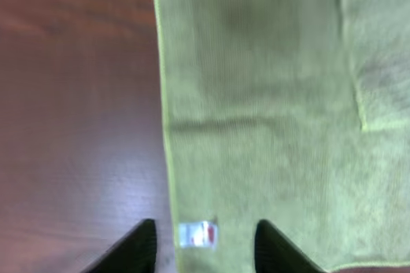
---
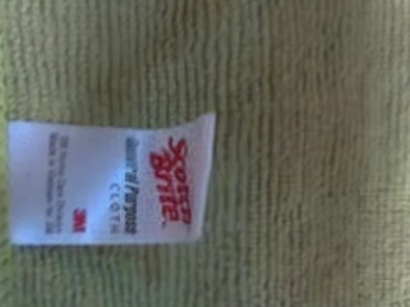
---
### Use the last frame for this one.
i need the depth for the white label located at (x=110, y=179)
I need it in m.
It's 0.097 m away.

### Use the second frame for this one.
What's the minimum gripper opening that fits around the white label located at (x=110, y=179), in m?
It measures about 0.020 m.

